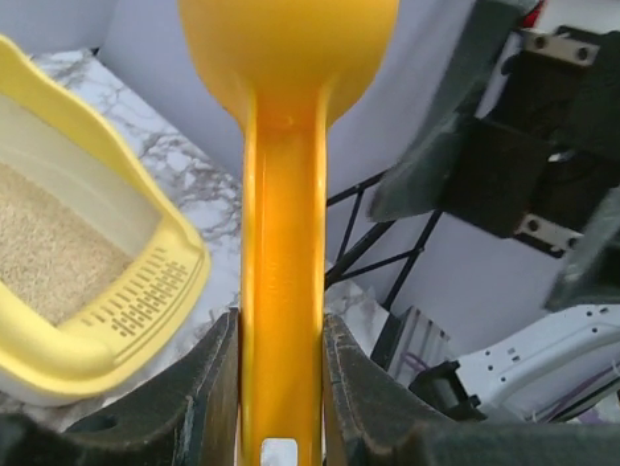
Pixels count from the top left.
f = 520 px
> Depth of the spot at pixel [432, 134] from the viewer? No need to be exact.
9 in
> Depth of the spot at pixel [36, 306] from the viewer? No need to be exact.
20 in
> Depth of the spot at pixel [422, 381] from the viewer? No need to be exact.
24 in
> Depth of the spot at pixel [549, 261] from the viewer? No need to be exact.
32 in
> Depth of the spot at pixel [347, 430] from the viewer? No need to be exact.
3 in
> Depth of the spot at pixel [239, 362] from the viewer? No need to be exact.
5 in
